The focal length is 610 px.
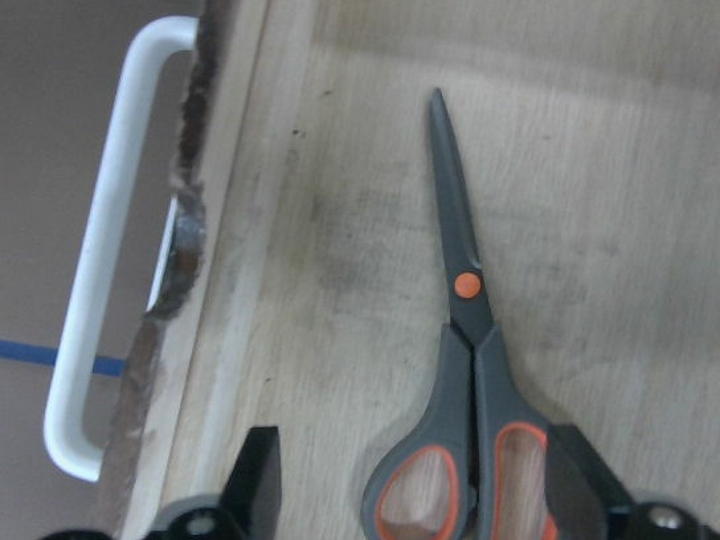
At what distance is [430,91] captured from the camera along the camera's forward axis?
0.243 m

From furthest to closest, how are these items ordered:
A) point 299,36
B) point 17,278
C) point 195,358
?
point 17,278, point 299,36, point 195,358

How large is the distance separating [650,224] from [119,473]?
0.682ft

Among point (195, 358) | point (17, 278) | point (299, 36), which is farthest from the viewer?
point (17, 278)

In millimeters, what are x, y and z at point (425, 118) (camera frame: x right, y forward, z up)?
(26, 243, 60)

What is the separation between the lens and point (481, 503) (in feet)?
0.759

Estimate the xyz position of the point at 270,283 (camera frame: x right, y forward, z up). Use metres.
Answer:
(-0.035, 0.240, -0.005)

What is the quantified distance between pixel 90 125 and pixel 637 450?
0.334 metres

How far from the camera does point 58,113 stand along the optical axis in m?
0.363

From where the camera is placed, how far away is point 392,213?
0.241 metres

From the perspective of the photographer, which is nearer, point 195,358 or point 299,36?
point 195,358

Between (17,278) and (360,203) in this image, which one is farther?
(17,278)

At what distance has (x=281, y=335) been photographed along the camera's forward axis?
0.238 meters

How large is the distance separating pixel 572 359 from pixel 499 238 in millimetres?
55

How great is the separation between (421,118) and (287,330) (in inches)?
3.89

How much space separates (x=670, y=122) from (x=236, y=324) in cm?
18.6

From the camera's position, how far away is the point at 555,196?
0.241 meters

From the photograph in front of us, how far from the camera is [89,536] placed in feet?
0.338

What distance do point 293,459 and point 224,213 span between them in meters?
0.100

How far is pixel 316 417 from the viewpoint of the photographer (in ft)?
0.777

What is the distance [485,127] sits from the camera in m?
0.242

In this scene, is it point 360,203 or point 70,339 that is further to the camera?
point 360,203

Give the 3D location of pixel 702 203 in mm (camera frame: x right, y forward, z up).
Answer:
(134, 239, 26)
